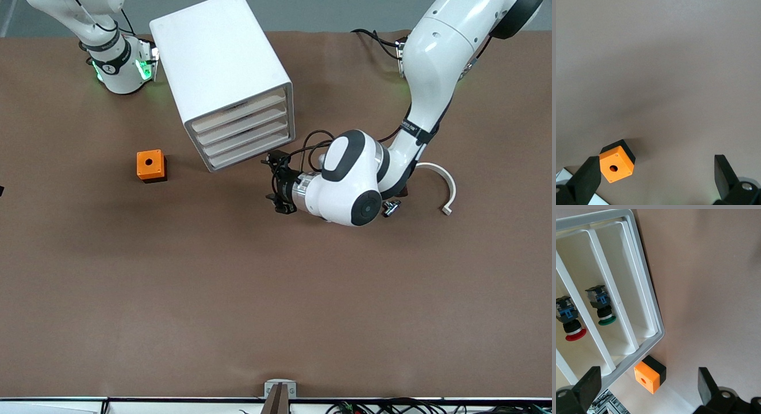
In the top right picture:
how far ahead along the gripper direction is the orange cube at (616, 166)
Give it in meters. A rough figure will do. 0.32 m
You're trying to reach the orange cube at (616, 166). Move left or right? left
